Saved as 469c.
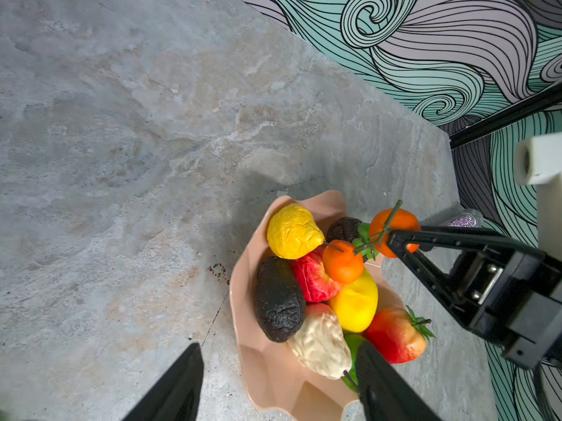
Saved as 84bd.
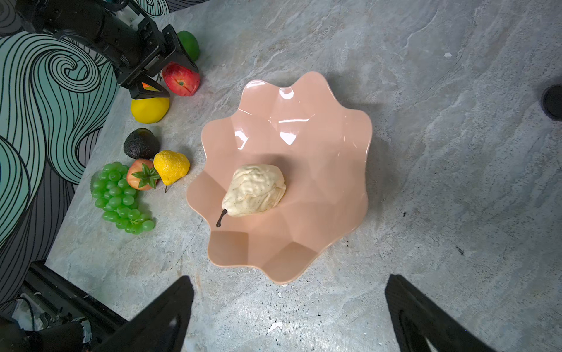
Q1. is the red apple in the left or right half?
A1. left

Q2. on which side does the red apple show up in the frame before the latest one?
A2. right

